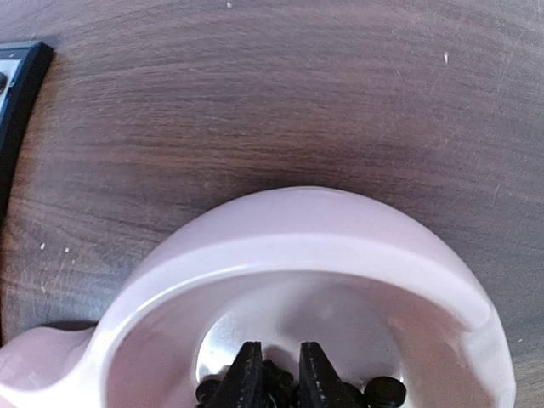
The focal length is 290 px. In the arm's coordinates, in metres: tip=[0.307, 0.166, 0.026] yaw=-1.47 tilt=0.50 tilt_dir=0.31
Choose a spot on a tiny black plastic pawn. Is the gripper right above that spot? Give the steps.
Tiny black plastic pawn: pixel (384, 391)
Going straight down, the gripper lands at: (284, 343)
Gap right in the picture ≈ 0.040 m
Gap up in the picture ≈ -0.021 m
Picture right, in the arm's axes = (cos(yaw), sin(yaw)) = (cos(-1.47), sin(-1.47)) = (0.101, -0.995)
Picture up, in the arm's axes = (-sin(yaw), cos(yaw)) = (0.995, 0.101)
Move = gap right * picture right + gap up * picture up = 0.040 * (0.101, -0.995) + (-0.021) * (0.995, 0.101) = (-0.017, -0.042) m
New position = tip + move = (0.307, 0.166) + (-0.017, -0.042) = (0.290, 0.124) m
Length of the move = sqrt((-0.017)^2 + (-0.042)^2) = 0.045 m
Lined up (within 0.02 m)? 0.045 >= 0.02, so no
